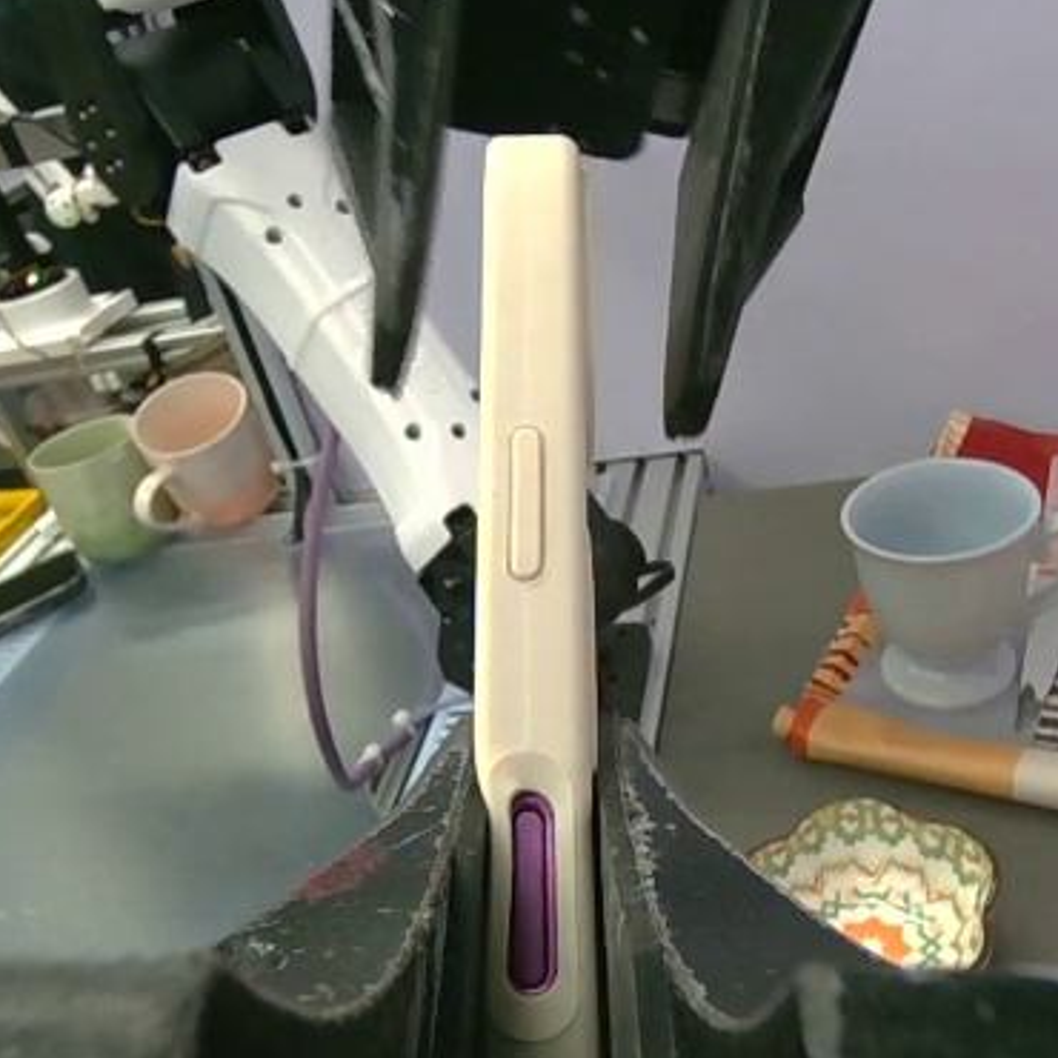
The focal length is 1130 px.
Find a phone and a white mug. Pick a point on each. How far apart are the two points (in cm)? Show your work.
Phone: pixel (52, 581), depth ≈ 84.1 cm
White mug: pixel (930, 579), depth ≈ 48.2 cm
Gap in the image plane ≈ 54.9 cm
Depth gap = 84.1 − 48.2 = 35.9 cm
Total distance = √(gap in the image plane² + depth gap²) = √(54.9² + 35.9²) = 65.6 cm
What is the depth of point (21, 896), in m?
0.574
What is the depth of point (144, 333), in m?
1.331
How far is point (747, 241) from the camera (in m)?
0.163
